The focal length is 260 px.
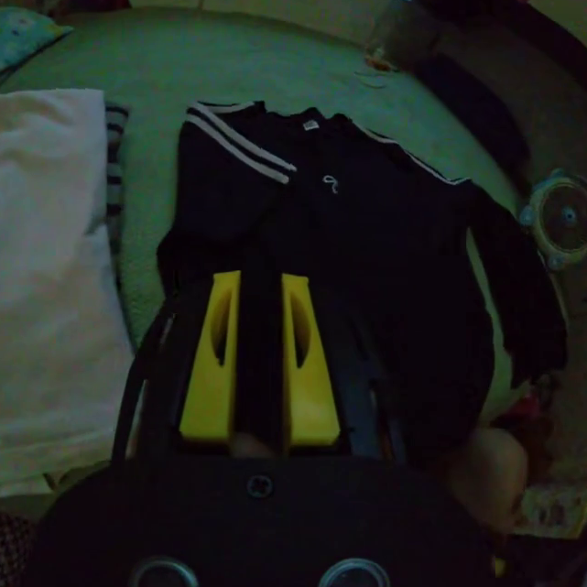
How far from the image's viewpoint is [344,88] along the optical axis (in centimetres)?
73.4

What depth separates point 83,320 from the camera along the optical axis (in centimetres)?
19.2

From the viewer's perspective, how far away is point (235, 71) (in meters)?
0.56

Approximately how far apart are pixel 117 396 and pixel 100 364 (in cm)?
3.9

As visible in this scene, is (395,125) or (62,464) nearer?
(62,464)

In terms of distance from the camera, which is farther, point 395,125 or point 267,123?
point 395,125

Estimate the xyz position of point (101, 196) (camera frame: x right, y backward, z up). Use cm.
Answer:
(-20.9, -22.2, 10.9)

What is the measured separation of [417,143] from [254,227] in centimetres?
70.8

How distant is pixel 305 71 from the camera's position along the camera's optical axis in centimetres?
70.1

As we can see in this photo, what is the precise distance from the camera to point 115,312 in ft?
0.72

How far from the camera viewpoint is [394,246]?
442mm

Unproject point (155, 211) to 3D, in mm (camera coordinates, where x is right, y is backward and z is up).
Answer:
(-198, -328, 120)

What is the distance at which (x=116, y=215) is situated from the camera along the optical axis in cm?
25.7

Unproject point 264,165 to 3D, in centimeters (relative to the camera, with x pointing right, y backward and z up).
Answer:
(-4.4, -39.0, 21.0)

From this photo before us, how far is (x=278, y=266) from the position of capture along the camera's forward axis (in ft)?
1.14

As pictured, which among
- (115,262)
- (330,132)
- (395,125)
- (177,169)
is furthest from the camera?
(395,125)

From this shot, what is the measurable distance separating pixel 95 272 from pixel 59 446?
0.18m

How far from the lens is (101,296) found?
208 millimetres

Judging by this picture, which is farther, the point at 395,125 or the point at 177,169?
the point at 395,125

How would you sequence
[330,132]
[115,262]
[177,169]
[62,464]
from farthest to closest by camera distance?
[330,132], [177,169], [115,262], [62,464]

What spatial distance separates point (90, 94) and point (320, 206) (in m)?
0.40

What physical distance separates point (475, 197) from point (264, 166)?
1.974 feet

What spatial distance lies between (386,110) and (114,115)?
2.863 feet
